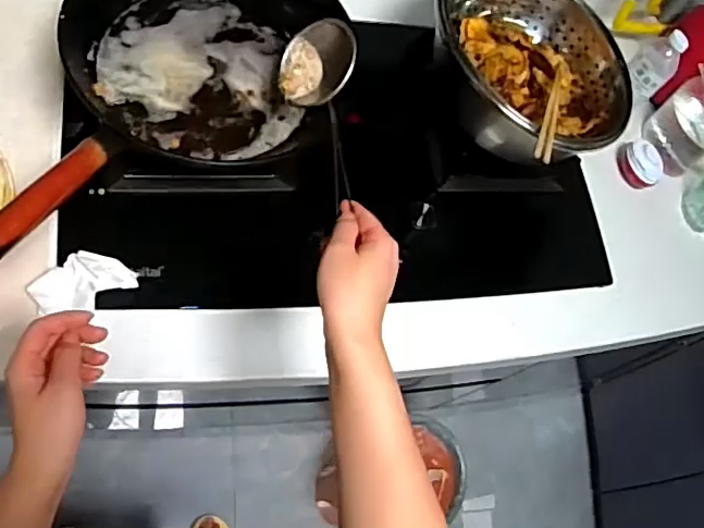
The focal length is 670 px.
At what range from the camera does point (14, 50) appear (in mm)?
761

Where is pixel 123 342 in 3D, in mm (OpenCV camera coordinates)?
(-235, 85, 671)

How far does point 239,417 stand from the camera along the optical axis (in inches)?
58.03

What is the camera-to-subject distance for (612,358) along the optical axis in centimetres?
163.8

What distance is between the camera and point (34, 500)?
1.321ft

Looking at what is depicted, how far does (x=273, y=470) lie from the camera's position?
146.3 centimetres

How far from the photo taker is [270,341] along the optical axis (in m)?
0.747

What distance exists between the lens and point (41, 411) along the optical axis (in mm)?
411

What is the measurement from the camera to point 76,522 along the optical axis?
4.188 feet

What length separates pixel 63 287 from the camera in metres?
0.663

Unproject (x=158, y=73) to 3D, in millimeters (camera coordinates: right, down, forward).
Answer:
(-214, -216, 712)

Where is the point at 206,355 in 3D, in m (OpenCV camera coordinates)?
(-0.156, 0.100, 0.720)

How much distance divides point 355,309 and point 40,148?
1.557 ft
